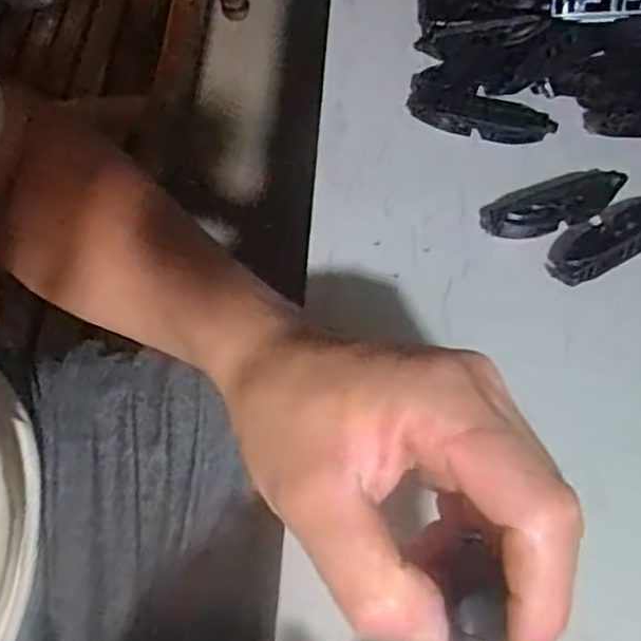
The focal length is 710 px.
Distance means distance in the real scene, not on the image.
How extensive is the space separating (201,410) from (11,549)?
12.4cm

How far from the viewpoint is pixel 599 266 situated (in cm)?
36.3

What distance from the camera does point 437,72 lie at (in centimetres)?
43.6

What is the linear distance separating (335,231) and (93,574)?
224 mm

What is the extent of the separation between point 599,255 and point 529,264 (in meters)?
0.04

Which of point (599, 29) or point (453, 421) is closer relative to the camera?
point (453, 421)

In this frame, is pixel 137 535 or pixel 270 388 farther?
pixel 137 535

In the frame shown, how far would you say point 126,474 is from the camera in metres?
0.41

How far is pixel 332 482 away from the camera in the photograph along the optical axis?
0.21 metres

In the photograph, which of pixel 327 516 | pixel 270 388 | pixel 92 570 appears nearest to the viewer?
pixel 327 516

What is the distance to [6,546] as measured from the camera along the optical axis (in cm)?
35.8

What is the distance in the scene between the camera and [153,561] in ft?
1.34

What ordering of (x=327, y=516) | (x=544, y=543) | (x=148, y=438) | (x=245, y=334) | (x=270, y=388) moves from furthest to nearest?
(x=148, y=438) > (x=245, y=334) > (x=270, y=388) > (x=327, y=516) > (x=544, y=543)

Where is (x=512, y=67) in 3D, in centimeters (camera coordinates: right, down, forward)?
(11.6, -15.3, 41.6)

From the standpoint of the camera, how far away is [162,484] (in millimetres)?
418

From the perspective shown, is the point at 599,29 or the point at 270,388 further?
the point at 599,29

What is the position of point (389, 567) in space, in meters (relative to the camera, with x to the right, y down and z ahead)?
(0.019, 0.069, 0.205)

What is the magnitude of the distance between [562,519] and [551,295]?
200mm

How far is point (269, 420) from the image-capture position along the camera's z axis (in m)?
0.23

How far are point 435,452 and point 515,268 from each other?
7.61 inches

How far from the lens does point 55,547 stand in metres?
0.39

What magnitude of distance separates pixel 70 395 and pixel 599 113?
36.1 centimetres

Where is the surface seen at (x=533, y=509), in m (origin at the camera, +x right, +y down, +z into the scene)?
(0.056, 0.050, 0.193)
